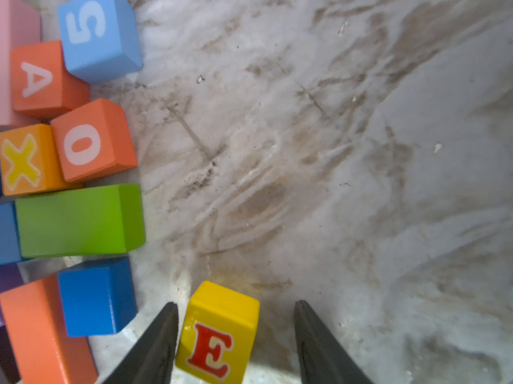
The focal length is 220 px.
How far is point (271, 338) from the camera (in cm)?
10.0
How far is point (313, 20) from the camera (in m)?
0.09
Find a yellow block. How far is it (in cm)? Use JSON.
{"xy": [30, 167], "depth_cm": 9.9}
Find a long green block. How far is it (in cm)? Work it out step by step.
Pixel: (88, 220)
Edge pixels: (18, 229), (142, 216)
Apparent span = sqrt((142 - 18)^2 + (229 - 216)^2) = 125 px
Physical span ≈ 6.1 cm
Distance = focal length * physical span / apparent span = 220 * 6.1 / 125 = 10.7 cm
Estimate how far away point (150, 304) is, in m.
0.11
